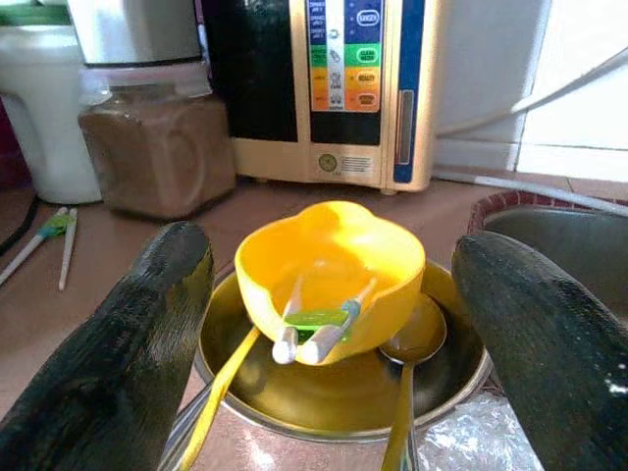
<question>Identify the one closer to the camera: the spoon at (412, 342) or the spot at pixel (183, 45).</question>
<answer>The spoon at (412, 342)</answer>
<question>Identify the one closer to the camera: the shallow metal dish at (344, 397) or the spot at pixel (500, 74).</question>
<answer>The shallow metal dish at (344, 397)</answer>
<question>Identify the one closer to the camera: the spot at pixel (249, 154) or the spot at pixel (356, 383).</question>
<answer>The spot at pixel (356, 383)</answer>
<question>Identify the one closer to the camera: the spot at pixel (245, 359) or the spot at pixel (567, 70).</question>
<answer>The spot at pixel (245, 359)</answer>
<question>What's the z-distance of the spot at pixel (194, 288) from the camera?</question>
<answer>8.6 centimeters</answer>
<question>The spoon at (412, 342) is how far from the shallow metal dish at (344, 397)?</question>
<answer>5.4 centimeters</answer>
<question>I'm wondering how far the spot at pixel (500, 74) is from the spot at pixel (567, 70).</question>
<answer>6.9 centimeters</answer>
